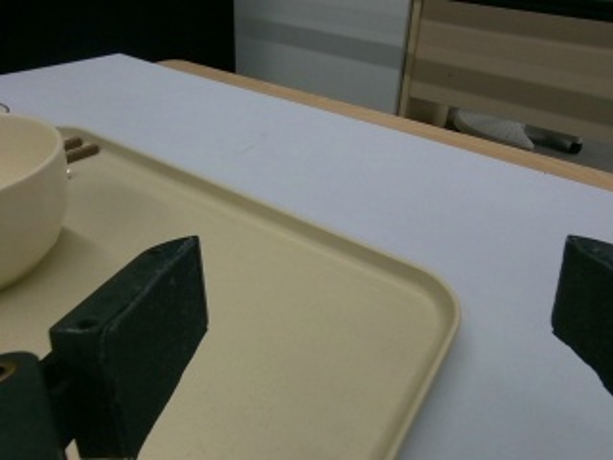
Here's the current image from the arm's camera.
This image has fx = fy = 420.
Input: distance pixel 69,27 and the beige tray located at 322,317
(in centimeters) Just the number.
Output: 123.9
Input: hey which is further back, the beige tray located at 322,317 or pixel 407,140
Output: pixel 407,140
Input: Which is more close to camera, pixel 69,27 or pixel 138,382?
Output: pixel 138,382
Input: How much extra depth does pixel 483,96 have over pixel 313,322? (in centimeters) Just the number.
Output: 111.8
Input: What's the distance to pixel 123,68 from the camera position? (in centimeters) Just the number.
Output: 57.9
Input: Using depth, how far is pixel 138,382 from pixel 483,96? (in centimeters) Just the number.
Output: 147.8
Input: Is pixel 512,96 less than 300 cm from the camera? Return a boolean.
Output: true
